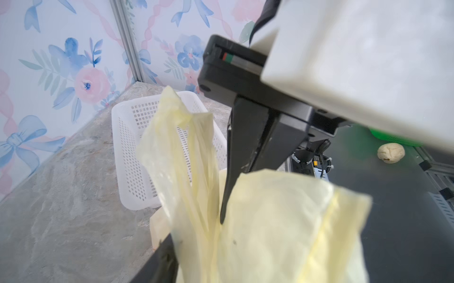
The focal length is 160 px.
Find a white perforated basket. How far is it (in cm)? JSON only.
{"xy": [133, 113], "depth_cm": 51.4}
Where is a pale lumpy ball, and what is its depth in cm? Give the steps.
Location: (391, 151)
Edge pixels: (391, 143), (391, 163)
Span in pixels = 163 - 143 = 20 px
Real span ≈ 6.6 cm
Depth = focal length × real span / span in pixels = 160 × 6.6 / 20 = 52.8 cm
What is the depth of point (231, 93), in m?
0.091
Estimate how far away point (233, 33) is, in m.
0.590
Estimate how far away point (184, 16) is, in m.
0.582
